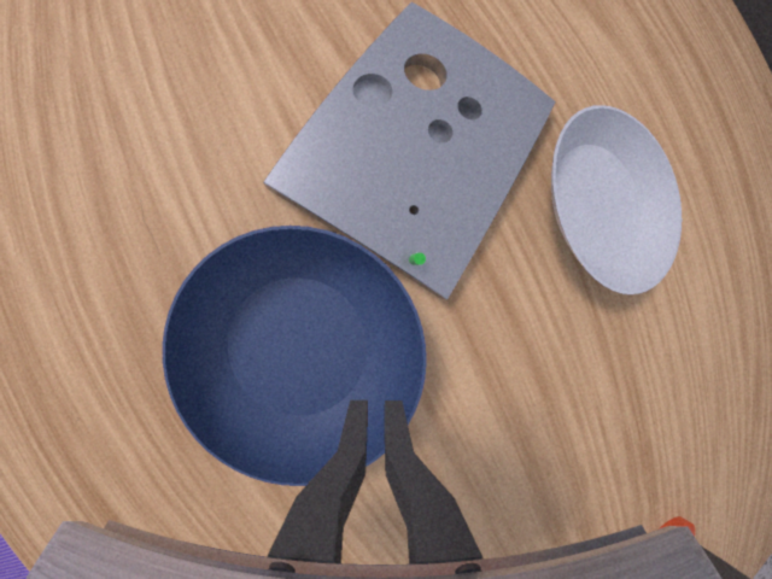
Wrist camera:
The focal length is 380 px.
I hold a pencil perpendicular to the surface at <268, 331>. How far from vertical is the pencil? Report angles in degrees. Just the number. 0
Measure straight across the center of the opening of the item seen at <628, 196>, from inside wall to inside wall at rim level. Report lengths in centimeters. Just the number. 12.1
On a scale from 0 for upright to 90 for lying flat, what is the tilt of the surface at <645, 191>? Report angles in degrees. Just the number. 36
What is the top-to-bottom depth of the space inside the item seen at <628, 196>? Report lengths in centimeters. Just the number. 2.7
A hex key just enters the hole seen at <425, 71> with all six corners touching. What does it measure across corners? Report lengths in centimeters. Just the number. 2.6
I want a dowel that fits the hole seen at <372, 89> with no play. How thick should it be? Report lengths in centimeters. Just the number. 2.2
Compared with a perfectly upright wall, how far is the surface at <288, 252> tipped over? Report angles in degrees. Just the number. 39
